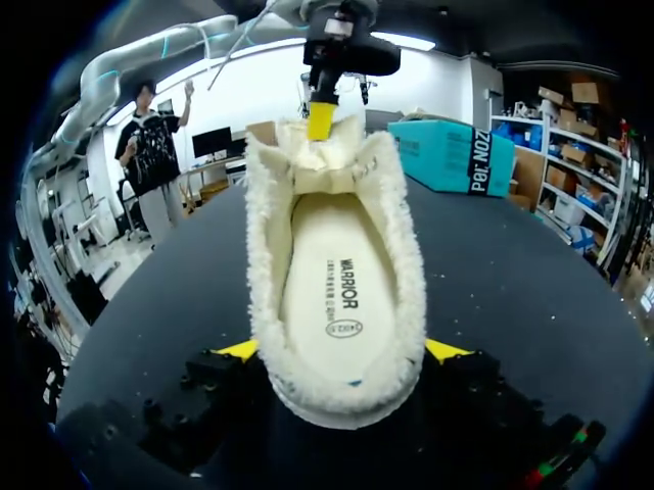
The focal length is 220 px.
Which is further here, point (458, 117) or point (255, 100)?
point (458, 117)

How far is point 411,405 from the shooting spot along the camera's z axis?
0.262ft

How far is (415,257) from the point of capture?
80 millimetres

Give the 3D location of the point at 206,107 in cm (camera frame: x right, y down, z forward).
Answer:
(-204.1, -233.4, 213.8)

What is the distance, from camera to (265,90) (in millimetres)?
2194

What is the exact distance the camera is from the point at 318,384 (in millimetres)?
62

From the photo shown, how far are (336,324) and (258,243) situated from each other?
0.05 meters

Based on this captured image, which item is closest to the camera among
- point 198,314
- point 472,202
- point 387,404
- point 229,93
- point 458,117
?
point 387,404

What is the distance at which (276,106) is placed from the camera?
2362 millimetres

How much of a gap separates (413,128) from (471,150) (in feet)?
0.50

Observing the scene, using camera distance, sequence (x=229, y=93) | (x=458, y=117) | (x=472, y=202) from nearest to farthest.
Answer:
(x=472, y=202)
(x=229, y=93)
(x=458, y=117)

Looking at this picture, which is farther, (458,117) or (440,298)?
(458,117)

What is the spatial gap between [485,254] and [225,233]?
316mm

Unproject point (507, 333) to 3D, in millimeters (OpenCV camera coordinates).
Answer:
(114, 49, 108)

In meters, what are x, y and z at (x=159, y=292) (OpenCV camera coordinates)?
(-0.179, 0.031, 0.154)

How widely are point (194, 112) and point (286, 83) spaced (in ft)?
4.97

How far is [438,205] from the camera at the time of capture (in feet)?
1.04

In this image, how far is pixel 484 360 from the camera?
64 millimetres

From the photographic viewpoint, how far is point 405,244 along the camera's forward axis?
3.26 inches

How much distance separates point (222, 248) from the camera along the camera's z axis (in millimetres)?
219

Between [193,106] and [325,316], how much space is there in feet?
12.70

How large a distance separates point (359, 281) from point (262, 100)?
3369 millimetres

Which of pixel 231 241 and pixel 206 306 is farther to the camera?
pixel 231 241
